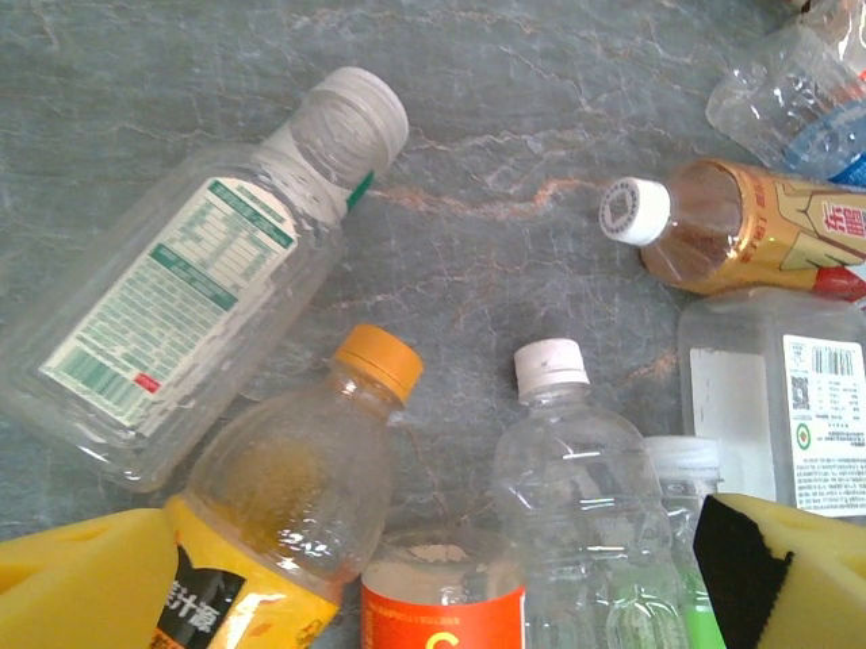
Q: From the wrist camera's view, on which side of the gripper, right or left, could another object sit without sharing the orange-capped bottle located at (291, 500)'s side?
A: right
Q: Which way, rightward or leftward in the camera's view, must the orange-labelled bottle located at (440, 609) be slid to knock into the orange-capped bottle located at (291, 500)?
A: leftward
